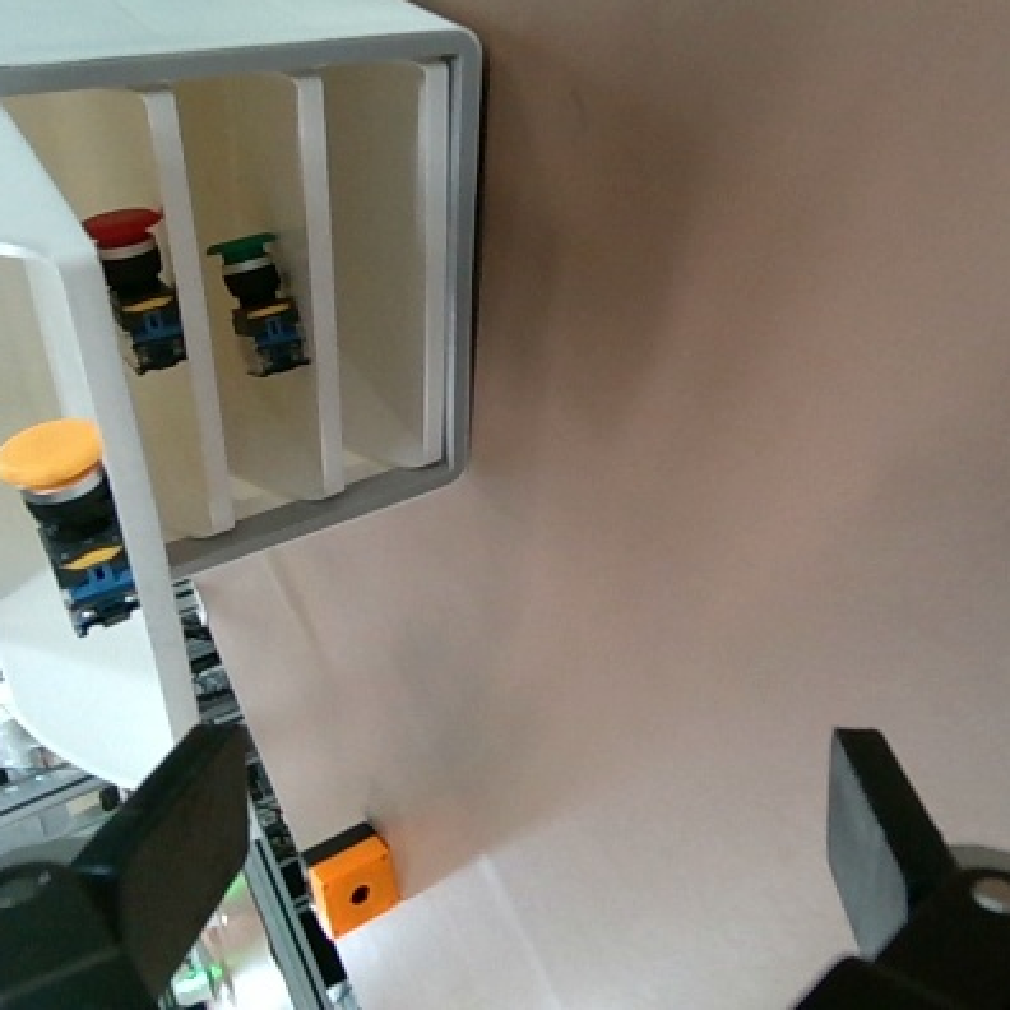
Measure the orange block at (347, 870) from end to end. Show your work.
True size ≈ 9.4 cm
Opposite edges: (332, 839), (372, 919)
Apparent size = sqrt((372 - 332)^2 + (919 - 839)^2) = 89 px
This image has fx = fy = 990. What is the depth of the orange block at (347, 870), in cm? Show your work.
Depth = focal length * true size / apparent size = 990 * 9.4 / 89 = 104.6 cm
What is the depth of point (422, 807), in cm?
90.2
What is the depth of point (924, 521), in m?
0.34
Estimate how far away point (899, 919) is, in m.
0.12
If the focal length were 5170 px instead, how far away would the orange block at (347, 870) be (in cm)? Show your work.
Depth = focal length * true size / apparent size = 5170 * 9.4 / 89 = 546.0 cm
